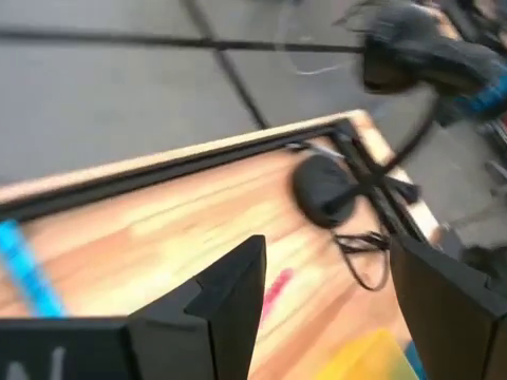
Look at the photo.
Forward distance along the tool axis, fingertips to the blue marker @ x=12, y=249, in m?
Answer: 0.16 meters.
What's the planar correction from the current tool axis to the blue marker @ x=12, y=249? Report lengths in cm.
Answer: Left: 26 centimeters; down: 9 centimeters.
